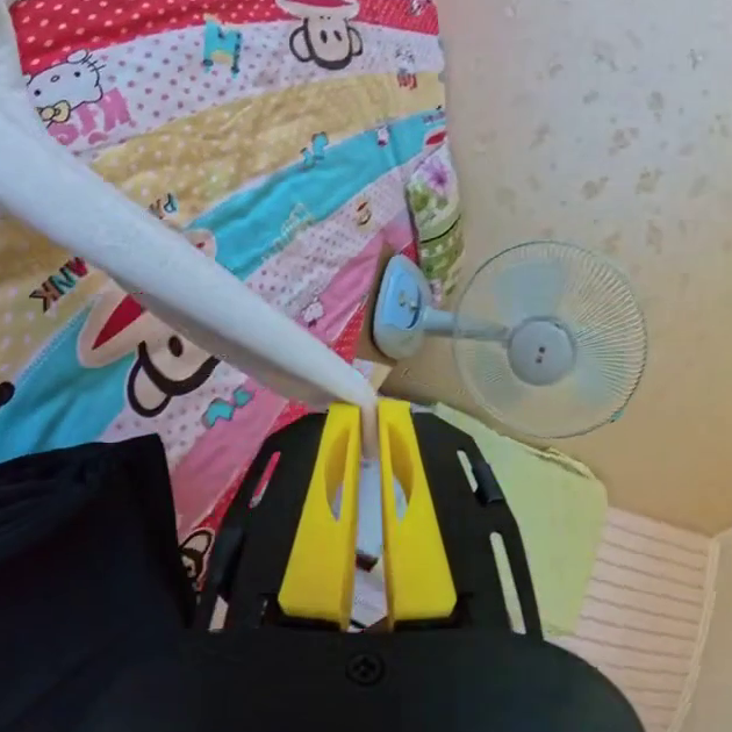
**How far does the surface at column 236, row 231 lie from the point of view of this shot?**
12.5 inches.

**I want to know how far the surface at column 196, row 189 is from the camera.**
10.2 inches.

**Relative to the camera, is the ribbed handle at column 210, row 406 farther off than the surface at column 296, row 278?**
Ribbed handle not found.

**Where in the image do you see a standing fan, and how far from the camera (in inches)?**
column 549, row 337, 21.0 inches

